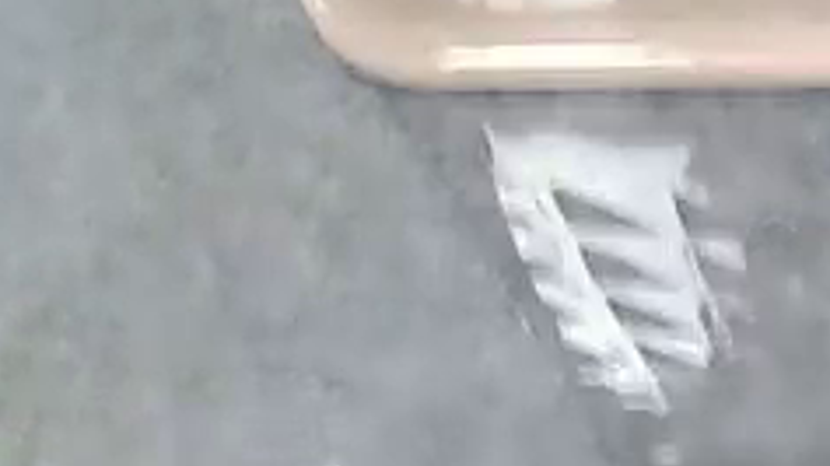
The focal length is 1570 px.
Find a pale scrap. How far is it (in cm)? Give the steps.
Pixel: (611, 257)
Opposite edges: (534, 293), (685, 212)
Size in pixels = √((685 − 534)² + (293 − 212)²) = 171 px
True size ≈ 1.8 cm
Distance = focal length × true size ÷ size in pixels = 1570 × 1.8 ÷ 171 = 16.5 cm
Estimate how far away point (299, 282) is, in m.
0.177
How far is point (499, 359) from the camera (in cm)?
16.8
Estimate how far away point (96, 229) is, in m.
0.185
